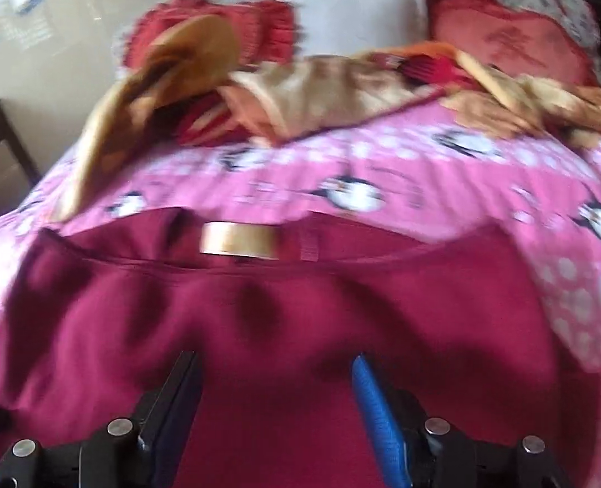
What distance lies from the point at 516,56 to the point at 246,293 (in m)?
0.712

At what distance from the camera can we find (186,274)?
0.194 metres

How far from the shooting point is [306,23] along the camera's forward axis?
0.582 meters

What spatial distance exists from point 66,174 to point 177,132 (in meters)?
0.338

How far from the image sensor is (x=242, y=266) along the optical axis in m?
0.193

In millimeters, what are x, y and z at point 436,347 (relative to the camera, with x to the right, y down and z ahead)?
(59, 43, 134)

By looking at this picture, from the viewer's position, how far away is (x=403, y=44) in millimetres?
582

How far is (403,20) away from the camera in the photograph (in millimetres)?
575

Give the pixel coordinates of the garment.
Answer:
[268,313]

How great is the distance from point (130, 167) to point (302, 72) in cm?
19.3

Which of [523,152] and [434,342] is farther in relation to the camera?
[523,152]

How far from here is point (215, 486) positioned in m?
0.109

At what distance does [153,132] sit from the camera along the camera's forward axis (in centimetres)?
30.9

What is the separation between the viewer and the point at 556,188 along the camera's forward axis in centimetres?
19.6

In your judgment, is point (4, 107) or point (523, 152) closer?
point (523, 152)

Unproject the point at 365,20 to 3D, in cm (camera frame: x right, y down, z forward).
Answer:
(13.6, -44.5, 56.7)

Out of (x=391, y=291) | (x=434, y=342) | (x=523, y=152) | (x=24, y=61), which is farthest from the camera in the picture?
(x=24, y=61)

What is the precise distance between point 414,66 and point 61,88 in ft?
4.852
